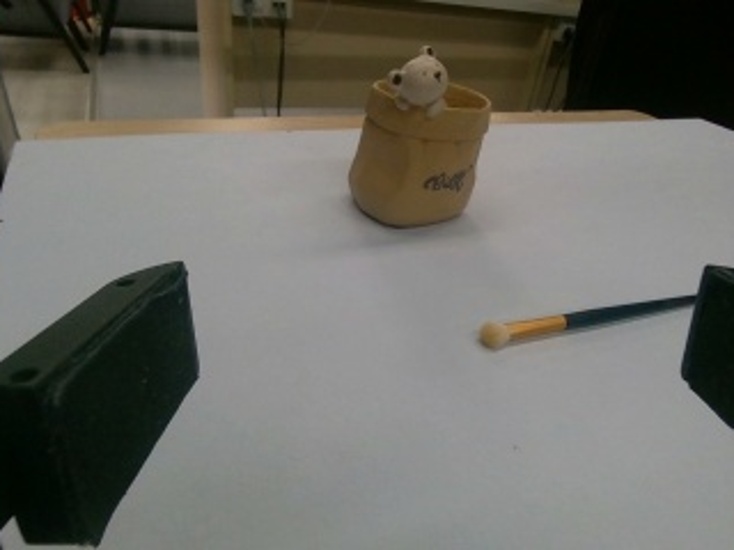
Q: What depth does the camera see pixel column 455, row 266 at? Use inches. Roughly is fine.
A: 11 inches.
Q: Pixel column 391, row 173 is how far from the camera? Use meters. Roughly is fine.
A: 0.30 meters.
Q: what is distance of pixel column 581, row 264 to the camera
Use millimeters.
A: 309 millimeters.
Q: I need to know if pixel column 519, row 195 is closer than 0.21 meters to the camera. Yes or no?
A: No.
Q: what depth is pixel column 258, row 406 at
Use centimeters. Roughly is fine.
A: 19 centimeters.
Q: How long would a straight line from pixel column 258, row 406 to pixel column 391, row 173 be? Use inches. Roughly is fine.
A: 7 inches.
